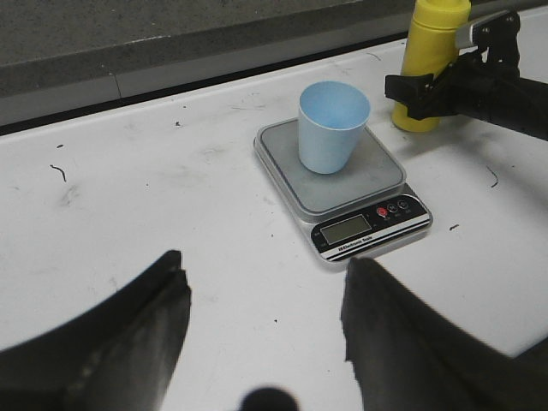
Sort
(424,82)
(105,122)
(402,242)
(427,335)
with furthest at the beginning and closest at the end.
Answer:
(105,122)
(424,82)
(402,242)
(427,335)

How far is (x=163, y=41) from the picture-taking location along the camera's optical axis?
0.533 meters

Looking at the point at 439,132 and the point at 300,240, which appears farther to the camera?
the point at 439,132

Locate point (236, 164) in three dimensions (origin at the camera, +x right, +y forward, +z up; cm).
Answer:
(-4.8, 53.3, 2.7)

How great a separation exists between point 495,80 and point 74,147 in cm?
49.9

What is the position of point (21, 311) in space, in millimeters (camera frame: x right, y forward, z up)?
(-237, 397, -117)

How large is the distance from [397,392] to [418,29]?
48.5cm

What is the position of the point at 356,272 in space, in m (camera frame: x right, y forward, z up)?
(0.021, 0.110, -0.023)

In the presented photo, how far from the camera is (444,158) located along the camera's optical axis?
1.853 ft

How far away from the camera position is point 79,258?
436mm

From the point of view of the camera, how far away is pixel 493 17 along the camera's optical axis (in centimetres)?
43.4

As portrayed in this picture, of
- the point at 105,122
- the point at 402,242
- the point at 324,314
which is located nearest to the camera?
the point at 324,314

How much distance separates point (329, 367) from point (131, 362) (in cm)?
34.0

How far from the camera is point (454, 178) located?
543mm

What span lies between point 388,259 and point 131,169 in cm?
32.0

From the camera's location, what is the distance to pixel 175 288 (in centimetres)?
10.5

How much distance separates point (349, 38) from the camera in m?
0.693

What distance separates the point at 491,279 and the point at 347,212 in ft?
0.549

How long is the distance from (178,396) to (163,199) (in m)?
0.216

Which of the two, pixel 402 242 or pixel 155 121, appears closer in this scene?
pixel 402 242

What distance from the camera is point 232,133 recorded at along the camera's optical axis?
56.7 centimetres

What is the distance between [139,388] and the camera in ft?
0.276

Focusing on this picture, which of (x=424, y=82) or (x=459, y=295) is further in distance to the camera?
(x=424, y=82)
